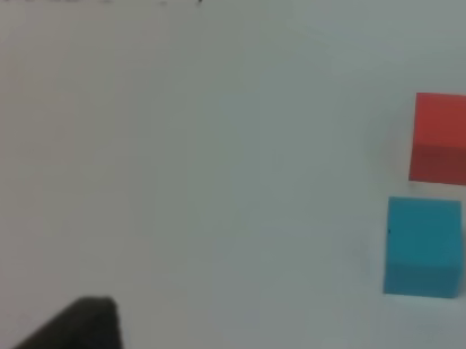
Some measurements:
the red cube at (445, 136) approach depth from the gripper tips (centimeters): 26
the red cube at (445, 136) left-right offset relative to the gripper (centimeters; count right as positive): 6
